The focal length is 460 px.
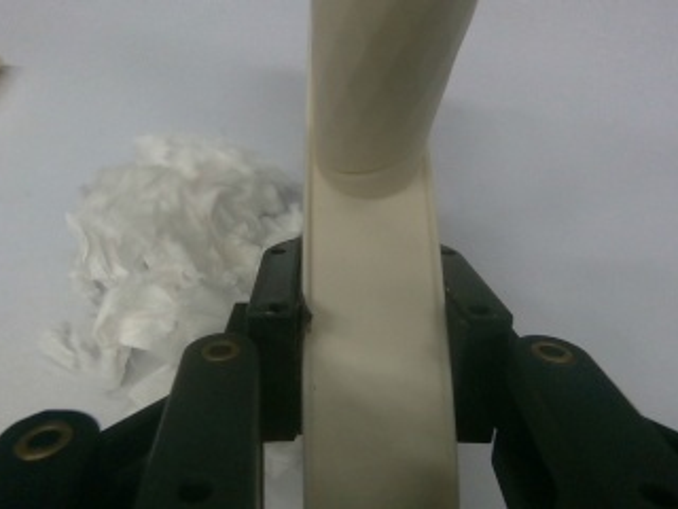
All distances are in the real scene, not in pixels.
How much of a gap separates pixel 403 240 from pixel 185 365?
4.7 cm

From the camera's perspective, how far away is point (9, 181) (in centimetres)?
19.9

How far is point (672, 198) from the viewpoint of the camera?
196 millimetres

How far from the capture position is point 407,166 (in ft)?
0.30

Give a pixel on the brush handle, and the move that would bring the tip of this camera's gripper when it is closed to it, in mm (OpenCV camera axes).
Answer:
[378,264], offset (5, -5, -22)

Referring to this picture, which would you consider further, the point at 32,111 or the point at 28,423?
the point at 32,111

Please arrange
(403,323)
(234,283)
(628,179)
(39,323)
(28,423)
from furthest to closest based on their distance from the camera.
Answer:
(628,179) → (39,323) → (234,283) → (403,323) → (28,423)

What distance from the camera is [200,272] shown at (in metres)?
0.14

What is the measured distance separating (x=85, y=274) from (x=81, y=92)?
4.18 inches

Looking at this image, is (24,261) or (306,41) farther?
(306,41)

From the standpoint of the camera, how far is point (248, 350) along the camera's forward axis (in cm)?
7.3

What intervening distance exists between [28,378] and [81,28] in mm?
186

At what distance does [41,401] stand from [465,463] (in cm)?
15.0

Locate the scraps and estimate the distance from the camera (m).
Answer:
[172, 242], 0.143 m

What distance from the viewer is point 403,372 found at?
0.08 metres

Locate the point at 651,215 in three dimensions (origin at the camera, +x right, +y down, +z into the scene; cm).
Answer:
(12.6, -1.6, 19.3)

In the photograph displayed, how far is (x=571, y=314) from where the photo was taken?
0.18 m

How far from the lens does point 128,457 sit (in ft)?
0.21

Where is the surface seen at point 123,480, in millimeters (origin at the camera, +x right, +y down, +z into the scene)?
(-29, 31, 61)
